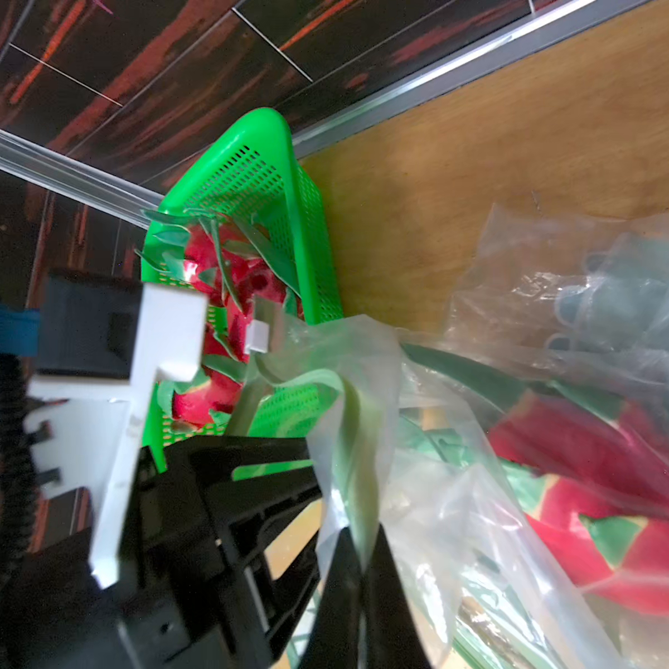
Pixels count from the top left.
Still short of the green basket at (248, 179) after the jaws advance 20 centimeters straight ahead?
yes
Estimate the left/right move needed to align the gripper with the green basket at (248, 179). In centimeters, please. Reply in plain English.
That's 13 centimeters to the left.
